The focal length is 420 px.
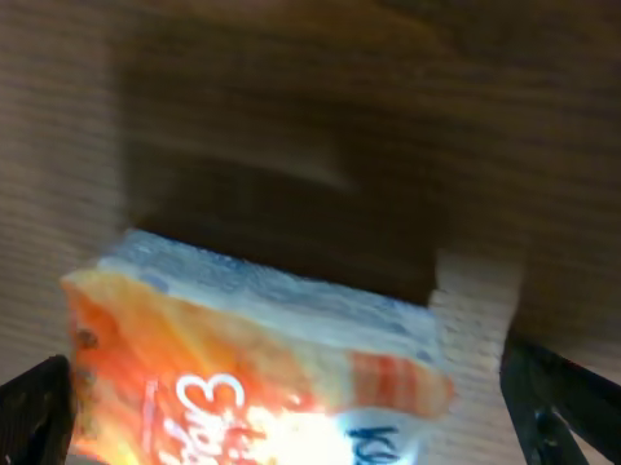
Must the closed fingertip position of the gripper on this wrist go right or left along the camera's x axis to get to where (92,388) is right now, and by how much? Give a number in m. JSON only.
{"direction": "left", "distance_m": 0.036}

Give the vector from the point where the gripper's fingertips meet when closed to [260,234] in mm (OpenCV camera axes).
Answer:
(-4, -34, 1)

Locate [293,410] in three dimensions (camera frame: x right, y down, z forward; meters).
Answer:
(-0.003, 0.032, 0.077)

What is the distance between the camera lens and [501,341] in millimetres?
100

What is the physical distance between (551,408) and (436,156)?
0.169 feet

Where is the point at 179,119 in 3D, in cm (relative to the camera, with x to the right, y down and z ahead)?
(-2.8, -2.4, 8.8)

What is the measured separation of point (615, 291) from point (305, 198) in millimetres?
68

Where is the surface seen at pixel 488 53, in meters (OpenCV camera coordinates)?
(0.032, -0.033, 0.078)

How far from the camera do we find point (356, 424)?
76 millimetres

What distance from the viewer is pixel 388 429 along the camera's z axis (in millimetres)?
76

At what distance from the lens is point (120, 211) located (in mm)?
97

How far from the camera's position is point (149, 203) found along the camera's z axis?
96 millimetres

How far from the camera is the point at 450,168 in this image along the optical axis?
8.7 centimetres

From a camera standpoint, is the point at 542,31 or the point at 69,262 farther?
the point at 69,262

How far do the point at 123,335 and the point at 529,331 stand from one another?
0.088m

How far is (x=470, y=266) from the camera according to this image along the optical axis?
0.094 m

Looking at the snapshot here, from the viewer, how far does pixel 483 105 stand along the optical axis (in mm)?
82

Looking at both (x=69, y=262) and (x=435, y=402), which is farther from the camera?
(x=69, y=262)

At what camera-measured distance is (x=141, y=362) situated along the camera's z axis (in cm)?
7.8

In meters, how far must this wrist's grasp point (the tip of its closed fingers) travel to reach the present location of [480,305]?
0.049

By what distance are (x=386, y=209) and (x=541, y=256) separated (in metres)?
0.034

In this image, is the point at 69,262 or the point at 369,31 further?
the point at 69,262

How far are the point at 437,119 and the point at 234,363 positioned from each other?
60 millimetres

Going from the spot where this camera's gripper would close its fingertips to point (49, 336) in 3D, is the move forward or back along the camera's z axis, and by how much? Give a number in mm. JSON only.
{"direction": "forward", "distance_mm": 19}

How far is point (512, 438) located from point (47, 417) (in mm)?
109
